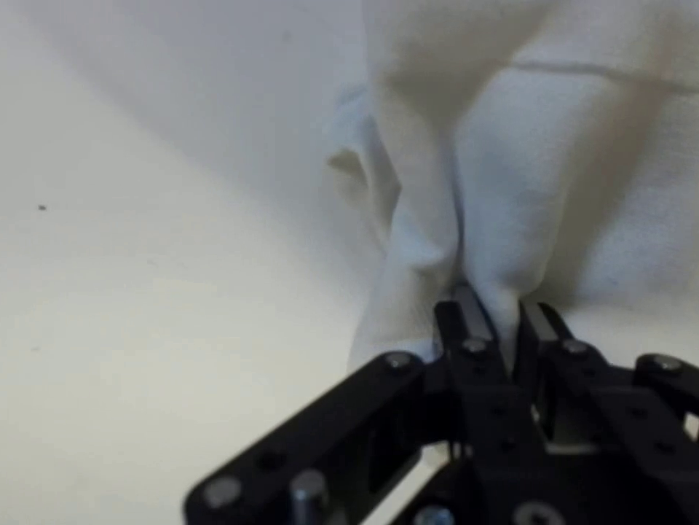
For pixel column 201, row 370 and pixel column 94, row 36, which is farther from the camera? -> pixel column 201, row 370
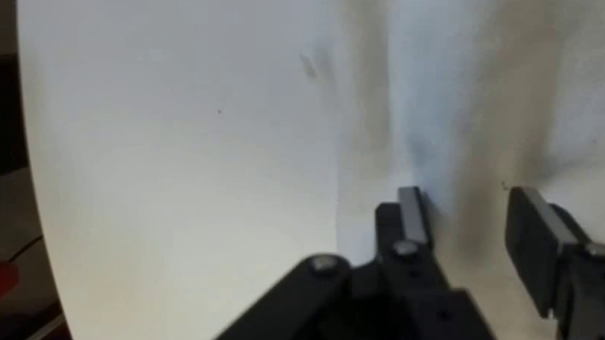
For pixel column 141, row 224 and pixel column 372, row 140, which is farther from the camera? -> pixel column 141, row 224
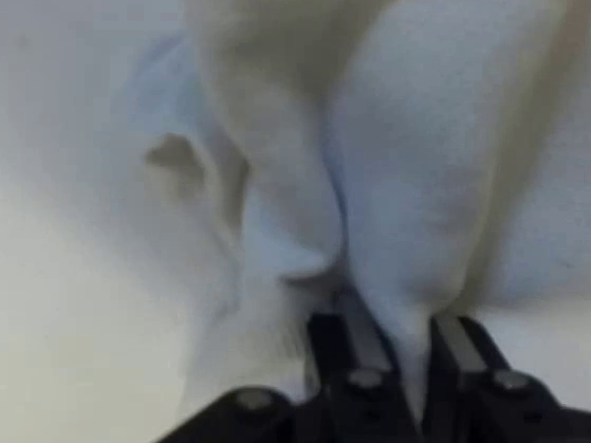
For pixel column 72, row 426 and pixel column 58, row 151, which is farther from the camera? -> pixel column 72, row 426
